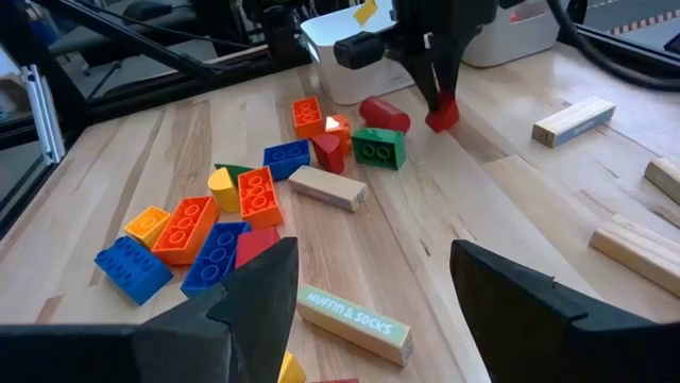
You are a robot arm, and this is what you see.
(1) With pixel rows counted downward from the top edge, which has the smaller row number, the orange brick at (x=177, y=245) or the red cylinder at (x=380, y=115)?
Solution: the red cylinder
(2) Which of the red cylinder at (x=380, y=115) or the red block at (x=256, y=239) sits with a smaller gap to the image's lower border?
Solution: the red block
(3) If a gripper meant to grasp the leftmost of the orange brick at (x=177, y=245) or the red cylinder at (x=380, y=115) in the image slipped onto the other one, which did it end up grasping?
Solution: the red cylinder
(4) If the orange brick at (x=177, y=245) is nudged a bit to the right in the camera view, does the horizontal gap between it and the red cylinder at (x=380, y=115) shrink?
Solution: yes
